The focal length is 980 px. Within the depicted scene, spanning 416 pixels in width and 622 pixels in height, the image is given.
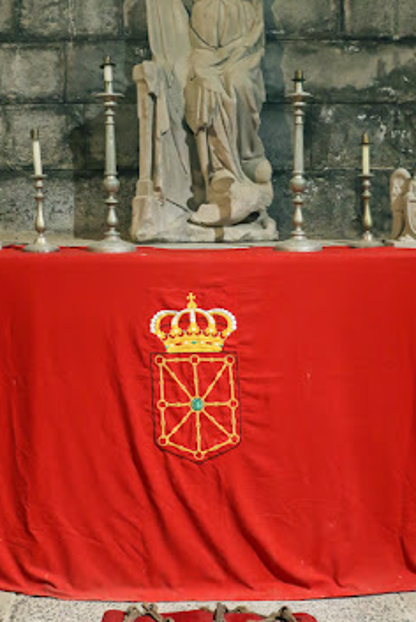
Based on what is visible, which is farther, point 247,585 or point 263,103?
point 263,103

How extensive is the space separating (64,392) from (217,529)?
0.64 m

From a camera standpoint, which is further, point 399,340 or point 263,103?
point 263,103

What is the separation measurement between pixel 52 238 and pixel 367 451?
1.67 m

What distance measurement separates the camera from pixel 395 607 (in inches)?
119

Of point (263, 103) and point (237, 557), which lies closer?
point (237, 557)

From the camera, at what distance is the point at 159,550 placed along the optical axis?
10.2ft

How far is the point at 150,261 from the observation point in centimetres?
303

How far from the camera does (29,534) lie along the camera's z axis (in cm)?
312

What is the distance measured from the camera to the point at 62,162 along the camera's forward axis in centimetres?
416

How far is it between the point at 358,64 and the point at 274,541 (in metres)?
2.08

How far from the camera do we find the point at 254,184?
12.3 feet

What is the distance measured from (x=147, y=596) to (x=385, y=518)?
2.53 ft

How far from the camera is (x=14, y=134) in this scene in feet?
13.6

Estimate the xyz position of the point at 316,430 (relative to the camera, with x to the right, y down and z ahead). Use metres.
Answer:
(0.33, 0.37, 3.08)

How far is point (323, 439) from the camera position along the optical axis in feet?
10.1

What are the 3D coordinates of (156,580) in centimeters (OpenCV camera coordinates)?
(-16, 83, 311)

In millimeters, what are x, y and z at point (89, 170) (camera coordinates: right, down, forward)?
(-509, -603, 4163)

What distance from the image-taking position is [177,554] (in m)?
3.11

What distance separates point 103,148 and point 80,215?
30cm

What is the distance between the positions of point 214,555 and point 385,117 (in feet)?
6.66
